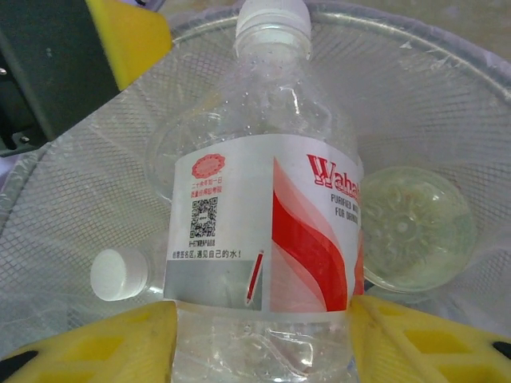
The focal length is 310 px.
1. Could you tell me the width of the white-and-red label, in centimeters?
6.1 cm
2. Looking at this photo, what's the depth of the white-and-red label, in centimeters?
8.4 cm
3. Along the viewing direction, how far away is the bottle @ [256, 167], in centimeters?
8.8 cm
